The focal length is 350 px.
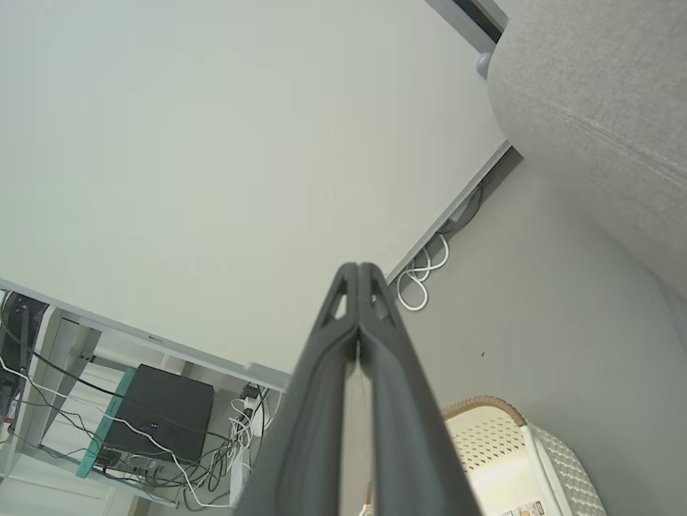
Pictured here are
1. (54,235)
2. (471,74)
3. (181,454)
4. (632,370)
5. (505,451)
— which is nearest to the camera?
(632,370)

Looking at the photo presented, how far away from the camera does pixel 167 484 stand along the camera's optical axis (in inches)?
72.94

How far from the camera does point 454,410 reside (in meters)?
0.431

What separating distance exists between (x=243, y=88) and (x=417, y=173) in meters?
0.368

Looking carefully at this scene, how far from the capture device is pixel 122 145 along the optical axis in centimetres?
65.0

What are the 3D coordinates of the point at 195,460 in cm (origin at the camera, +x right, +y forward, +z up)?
(-75.9, 180.0, -103.4)

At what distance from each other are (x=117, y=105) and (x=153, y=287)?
399 mm

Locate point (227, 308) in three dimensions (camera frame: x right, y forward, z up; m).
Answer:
(-0.287, 0.882, -0.125)

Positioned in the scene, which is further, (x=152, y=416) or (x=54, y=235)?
(x=152, y=416)

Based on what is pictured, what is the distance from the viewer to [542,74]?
280 millimetres

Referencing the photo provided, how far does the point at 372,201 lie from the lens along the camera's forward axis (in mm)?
754

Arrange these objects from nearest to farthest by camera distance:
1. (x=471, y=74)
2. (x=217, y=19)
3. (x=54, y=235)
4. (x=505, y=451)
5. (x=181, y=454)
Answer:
(x=505, y=451), (x=217, y=19), (x=471, y=74), (x=54, y=235), (x=181, y=454)

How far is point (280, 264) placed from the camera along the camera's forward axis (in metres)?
0.822

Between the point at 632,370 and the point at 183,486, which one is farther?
the point at 183,486

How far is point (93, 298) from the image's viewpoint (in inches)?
32.75

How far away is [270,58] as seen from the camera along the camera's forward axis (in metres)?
0.592

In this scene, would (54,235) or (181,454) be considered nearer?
(54,235)

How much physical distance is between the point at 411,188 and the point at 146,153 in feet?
1.714

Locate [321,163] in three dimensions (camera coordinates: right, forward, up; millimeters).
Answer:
(-44, 700, 189)

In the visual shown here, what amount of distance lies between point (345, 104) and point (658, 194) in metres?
0.552

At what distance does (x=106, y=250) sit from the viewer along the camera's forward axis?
0.766 meters

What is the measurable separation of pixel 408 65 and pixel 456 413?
571 millimetres

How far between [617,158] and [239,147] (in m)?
0.612
